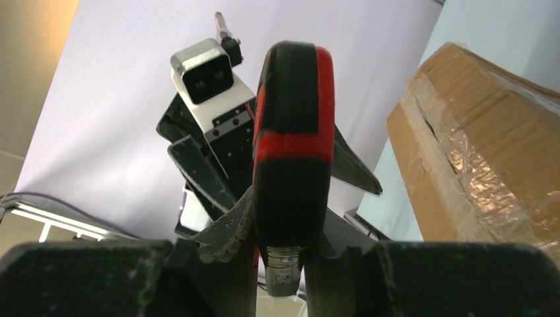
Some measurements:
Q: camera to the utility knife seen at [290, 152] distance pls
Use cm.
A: 6.5 cm
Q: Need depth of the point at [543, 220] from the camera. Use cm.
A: 17.0 cm
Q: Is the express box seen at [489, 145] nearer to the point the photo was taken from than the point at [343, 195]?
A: yes
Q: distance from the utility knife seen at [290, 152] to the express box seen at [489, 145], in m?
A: 0.231 m
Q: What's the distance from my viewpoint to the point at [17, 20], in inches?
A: 45.1 in
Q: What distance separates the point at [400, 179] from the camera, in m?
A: 0.697 m
